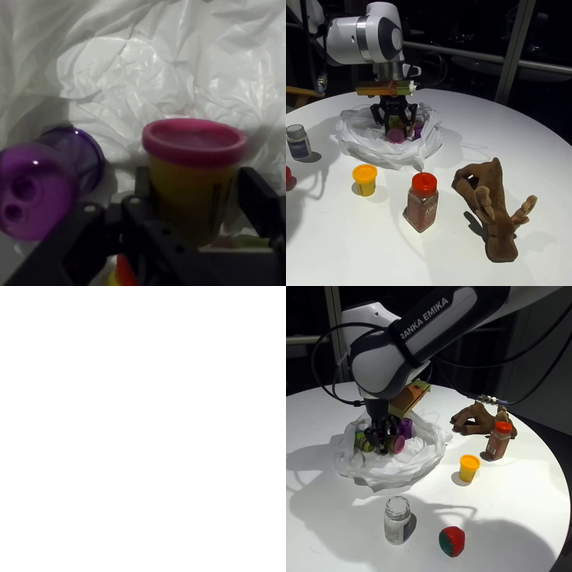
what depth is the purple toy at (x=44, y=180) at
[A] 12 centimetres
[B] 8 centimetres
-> [A] 12 centimetres
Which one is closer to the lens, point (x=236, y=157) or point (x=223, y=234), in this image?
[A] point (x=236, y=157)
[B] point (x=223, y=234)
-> [A] point (x=236, y=157)
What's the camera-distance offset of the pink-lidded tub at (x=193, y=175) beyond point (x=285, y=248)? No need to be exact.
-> 5 centimetres
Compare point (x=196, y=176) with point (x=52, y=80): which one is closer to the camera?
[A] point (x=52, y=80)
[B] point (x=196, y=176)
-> [B] point (x=196, y=176)
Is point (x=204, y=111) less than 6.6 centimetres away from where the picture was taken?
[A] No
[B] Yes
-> [A] No
